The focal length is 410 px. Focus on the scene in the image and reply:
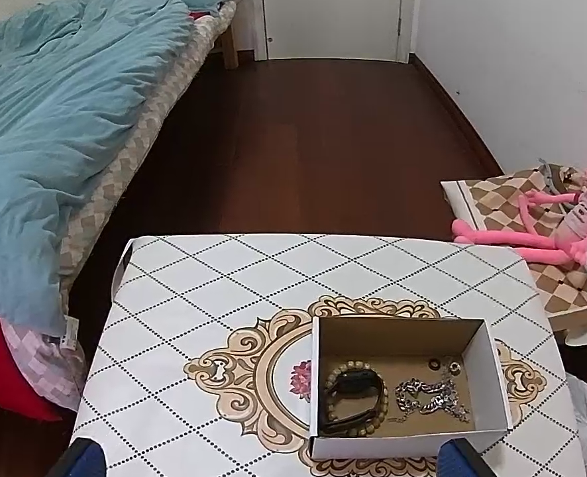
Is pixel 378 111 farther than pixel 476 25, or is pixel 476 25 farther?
pixel 378 111

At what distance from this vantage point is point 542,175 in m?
0.965

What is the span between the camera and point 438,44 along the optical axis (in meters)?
1.877

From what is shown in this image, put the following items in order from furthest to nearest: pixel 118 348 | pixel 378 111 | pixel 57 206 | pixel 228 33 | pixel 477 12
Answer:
pixel 228 33, pixel 378 111, pixel 477 12, pixel 57 206, pixel 118 348

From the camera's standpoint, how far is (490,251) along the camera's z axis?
54.1 cm

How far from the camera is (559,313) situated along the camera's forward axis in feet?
2.375

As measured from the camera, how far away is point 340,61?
233.5 centimetres

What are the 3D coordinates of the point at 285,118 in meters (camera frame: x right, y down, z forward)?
(-0.028, -0.534, 1.756)

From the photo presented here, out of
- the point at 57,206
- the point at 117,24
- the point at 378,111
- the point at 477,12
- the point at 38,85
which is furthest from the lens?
the point at 378,111

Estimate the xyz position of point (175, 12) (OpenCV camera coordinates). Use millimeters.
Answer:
(-385, -815, 1234)

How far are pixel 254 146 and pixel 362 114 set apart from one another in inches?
21.88

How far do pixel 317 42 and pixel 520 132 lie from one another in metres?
1.491

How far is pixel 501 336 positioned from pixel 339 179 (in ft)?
3.389

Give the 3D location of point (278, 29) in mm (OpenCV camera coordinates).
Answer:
(-69, -1273, 2225)

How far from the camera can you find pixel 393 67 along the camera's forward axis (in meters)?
2.314

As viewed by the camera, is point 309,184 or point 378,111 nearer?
point 309,184

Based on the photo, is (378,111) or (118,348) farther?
(378,111)

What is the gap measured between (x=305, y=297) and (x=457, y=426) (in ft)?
0.757

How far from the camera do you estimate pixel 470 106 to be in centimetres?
159.8

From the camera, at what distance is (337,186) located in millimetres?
1392

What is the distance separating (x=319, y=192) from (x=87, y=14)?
132.5 cm

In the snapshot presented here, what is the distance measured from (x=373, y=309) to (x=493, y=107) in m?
1.284

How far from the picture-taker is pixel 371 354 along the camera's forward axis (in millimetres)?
415
